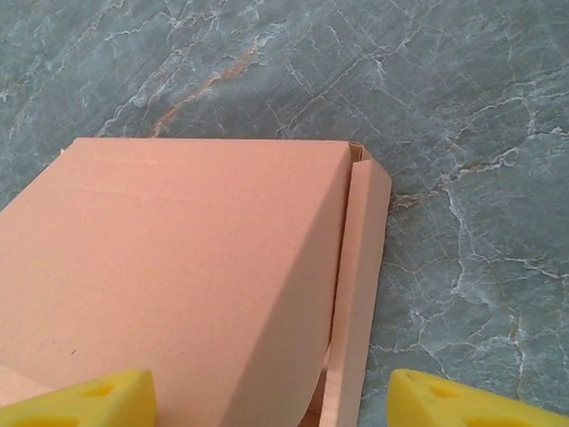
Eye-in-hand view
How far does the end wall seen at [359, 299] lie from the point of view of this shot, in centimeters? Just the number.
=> 15
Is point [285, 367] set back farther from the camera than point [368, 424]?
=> No.
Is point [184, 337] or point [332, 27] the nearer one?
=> point [184, 337]
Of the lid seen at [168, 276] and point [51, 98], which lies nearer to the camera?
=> lid seen at [168, 276]
